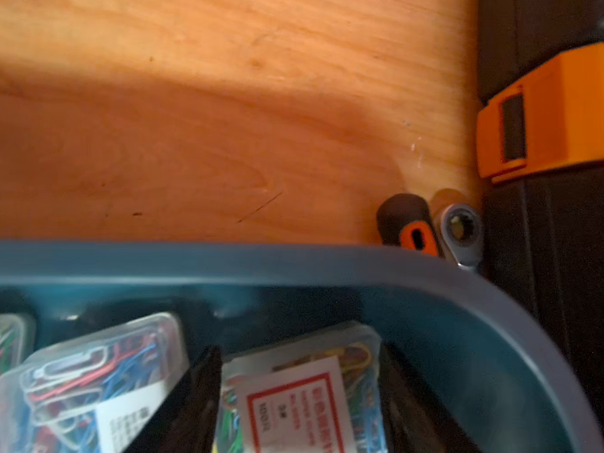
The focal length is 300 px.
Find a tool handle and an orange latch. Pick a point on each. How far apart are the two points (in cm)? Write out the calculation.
Tool handle: at (405, 222), depth ≈ 12.6 cm
Orange latch: at (551, 115), depth ≈ 10.5 cm
Offset in the image plane ≈ 5.7 cm
Depth offset = 12.6 - 10.5 = 2.1 cm
Total distance = √(offset in the image plane² + depth offset²) = √(5.7² + 2.1²) = 6.1 cm
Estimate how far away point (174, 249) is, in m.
0.061
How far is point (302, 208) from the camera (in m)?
0.137
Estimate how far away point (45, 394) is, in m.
0.095
